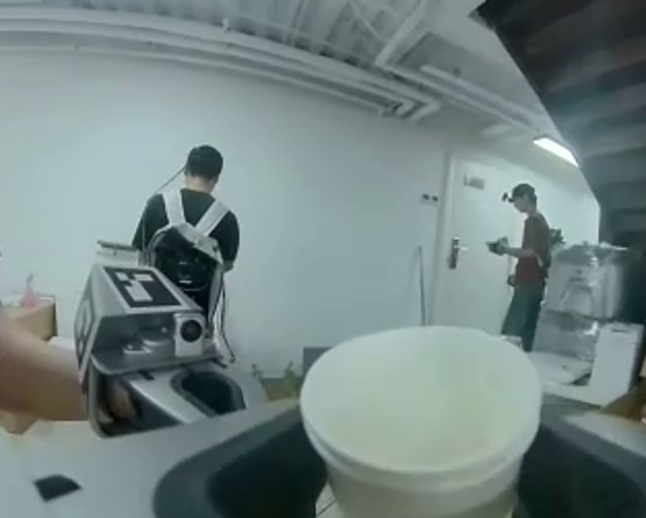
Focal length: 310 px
**Tell me the distance from the camera to point 269,254. Tell me briefly.**
The depth is 2.62 meters.

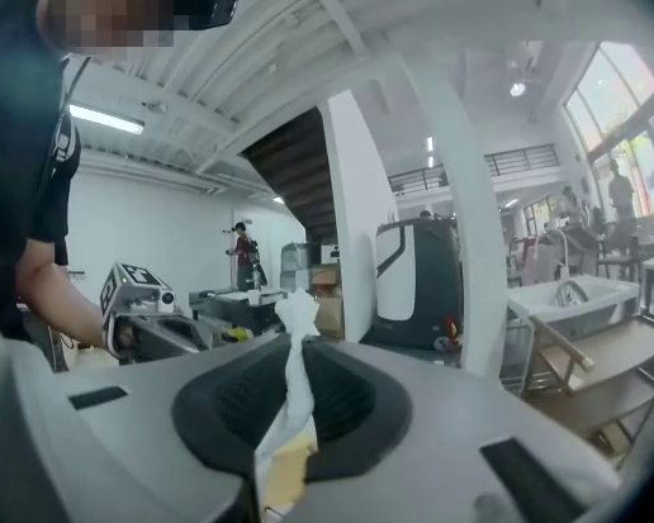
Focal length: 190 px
**Tell me the distance from the camera to point 284,218. Tell me briefly.**
The depth is 5.19 meters.

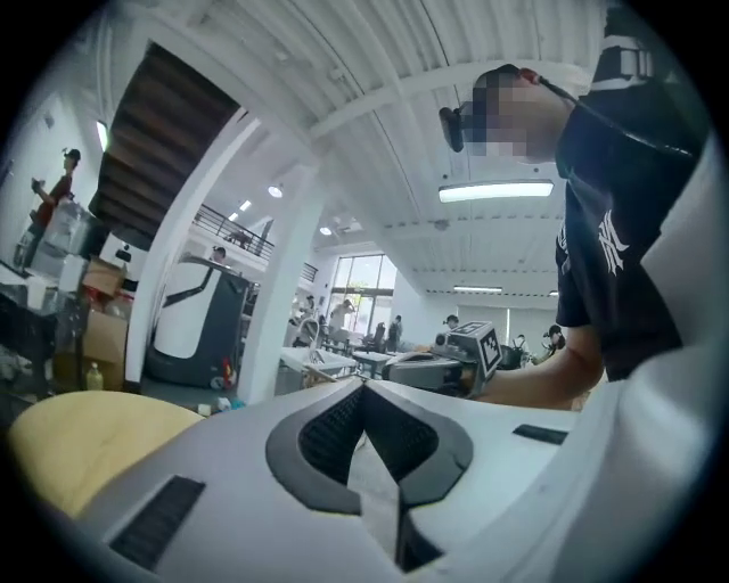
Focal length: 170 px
**Tell me the distance from the camera to point 482,157. Tell me briefly.**
The depth is 1.29 meters.

